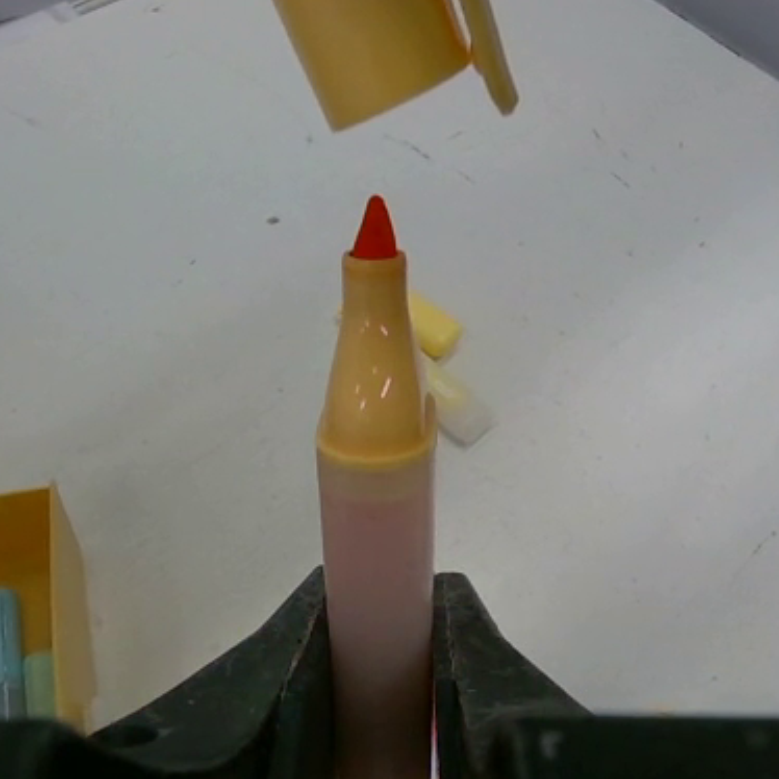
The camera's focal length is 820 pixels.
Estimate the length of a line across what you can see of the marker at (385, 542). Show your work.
Physical size: about 1.4 cm
Edge pixels: (323, 541), (432, 543)
Size in the image = sqrt((432 - 323)^2 + (543 - 541)^2) = 109 px
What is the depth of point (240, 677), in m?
0.093
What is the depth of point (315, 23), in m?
0.076
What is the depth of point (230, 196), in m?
0.480
